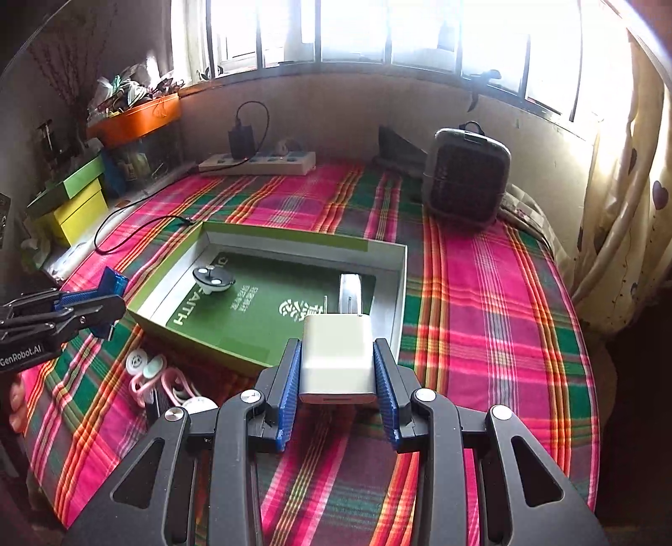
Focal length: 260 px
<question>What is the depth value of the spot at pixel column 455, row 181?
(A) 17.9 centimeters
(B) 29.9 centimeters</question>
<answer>B</answer>
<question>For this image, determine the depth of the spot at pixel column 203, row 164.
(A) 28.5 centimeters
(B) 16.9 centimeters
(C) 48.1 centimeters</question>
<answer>C</answer>
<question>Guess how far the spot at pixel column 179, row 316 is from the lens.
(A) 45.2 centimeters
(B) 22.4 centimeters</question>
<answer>B</answer>
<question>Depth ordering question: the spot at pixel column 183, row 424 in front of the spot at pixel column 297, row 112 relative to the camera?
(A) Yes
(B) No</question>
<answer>A</answer>
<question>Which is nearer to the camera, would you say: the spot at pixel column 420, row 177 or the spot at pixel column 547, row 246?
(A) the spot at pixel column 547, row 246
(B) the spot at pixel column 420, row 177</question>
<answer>A</answer>
